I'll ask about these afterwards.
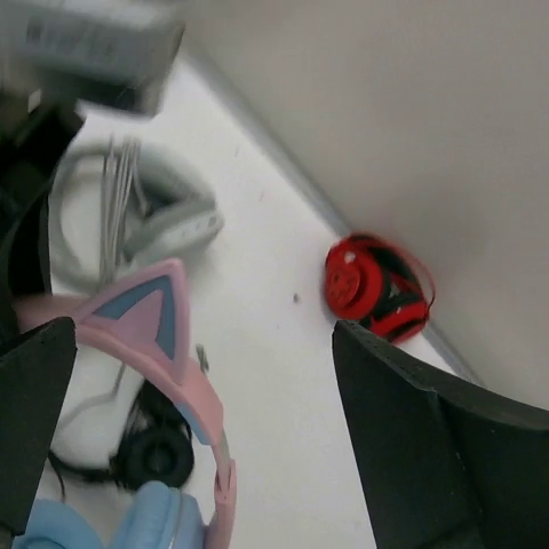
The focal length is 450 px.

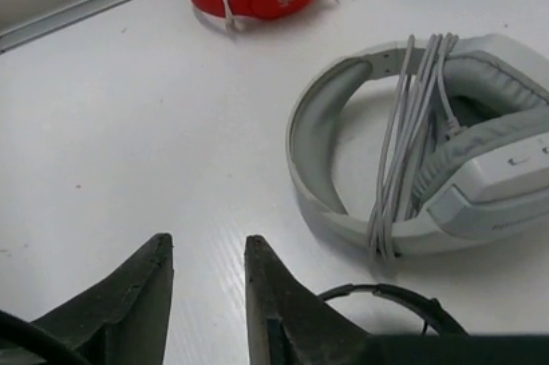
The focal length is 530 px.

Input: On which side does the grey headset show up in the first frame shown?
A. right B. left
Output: B.
